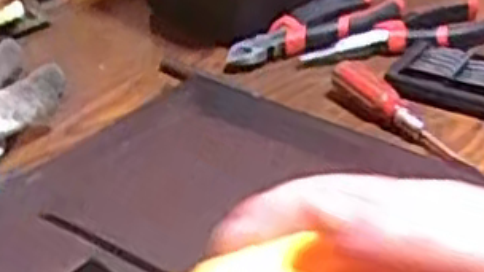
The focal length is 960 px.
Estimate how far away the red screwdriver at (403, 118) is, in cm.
62.5
